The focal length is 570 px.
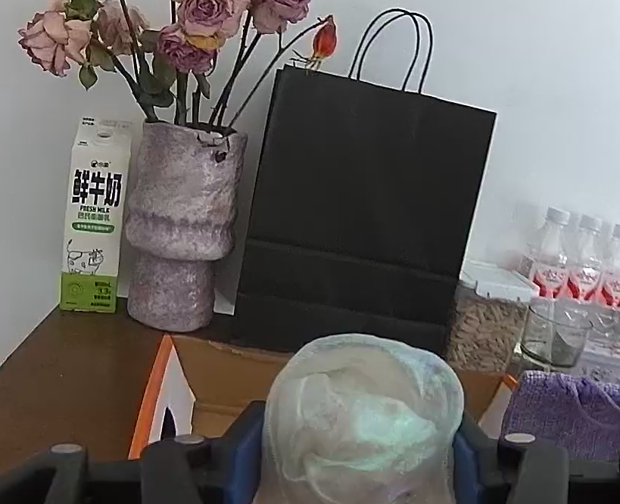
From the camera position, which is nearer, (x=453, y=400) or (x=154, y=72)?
(x=453, y=400)

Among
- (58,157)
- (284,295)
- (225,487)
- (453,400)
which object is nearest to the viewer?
(225,487)

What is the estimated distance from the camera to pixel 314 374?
0.13 m

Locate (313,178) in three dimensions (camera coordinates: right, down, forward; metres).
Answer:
(0.003, -0.084, 0.645)

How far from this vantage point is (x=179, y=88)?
586 millimetres

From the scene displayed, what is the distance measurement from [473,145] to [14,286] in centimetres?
66.9

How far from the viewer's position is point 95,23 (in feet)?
1.81

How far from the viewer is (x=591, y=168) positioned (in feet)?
2.52

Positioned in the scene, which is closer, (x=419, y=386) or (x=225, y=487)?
(x=225, y=487)

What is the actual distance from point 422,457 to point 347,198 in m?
0.55

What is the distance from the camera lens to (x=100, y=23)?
23.17 inches

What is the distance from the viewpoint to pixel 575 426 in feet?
0.61

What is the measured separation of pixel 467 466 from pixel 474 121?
1.892 feet

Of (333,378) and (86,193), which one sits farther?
(86,193)

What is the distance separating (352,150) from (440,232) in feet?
0.47

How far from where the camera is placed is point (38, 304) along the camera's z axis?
0.77m

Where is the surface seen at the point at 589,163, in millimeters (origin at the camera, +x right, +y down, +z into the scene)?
(414, -136, 765)

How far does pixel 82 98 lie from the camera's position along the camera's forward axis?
709 mm

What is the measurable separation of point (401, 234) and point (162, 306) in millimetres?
299

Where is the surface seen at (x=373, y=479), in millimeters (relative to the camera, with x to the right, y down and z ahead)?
(13, 49, 114)

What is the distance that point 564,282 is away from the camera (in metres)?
0.75

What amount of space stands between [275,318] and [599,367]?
1.451ft

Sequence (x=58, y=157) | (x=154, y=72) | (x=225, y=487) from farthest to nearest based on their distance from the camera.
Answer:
(x=58, y=157) → (x=154, y=72) → (x=225, y=487)
